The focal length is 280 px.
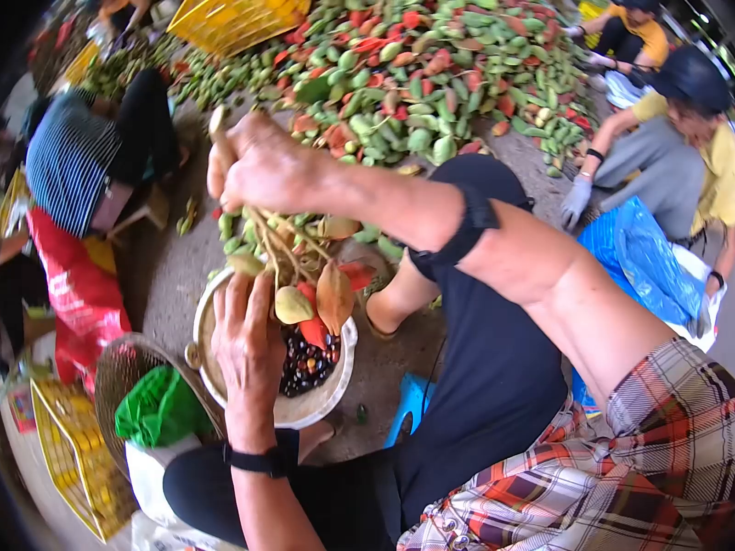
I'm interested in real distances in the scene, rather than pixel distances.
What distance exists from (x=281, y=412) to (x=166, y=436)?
372 mm

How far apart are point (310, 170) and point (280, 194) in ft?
0.08

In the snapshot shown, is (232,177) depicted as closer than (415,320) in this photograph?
Yes

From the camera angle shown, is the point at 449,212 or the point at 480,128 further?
the point at 480,128

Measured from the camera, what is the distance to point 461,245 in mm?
205

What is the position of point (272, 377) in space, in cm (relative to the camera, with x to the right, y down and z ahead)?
(-9.6, 10.2, 25.9)

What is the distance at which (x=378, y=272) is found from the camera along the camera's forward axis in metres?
0.68

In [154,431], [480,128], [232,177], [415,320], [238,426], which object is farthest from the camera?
[480,128]

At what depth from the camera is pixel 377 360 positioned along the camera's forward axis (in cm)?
71.4

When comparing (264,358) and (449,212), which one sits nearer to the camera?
(449,212)

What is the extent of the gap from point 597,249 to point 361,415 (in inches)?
30.83

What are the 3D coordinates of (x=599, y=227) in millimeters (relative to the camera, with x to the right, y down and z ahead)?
(657, -139, 595)

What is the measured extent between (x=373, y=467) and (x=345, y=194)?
1.127ft

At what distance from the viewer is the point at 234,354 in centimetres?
23.4

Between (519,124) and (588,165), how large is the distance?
293mm

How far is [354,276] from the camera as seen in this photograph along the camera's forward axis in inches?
12.37

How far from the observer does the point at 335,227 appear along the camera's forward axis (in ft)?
0.91

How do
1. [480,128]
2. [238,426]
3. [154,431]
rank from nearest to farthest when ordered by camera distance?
[238,426] < [154,431] < [480,128]

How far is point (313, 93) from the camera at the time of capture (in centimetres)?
71.8

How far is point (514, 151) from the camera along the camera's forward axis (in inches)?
31.66

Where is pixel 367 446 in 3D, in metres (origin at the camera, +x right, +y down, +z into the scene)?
(-0.006, 0.464, 0.669)

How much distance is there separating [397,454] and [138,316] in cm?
90.5

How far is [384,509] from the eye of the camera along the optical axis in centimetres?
27.0
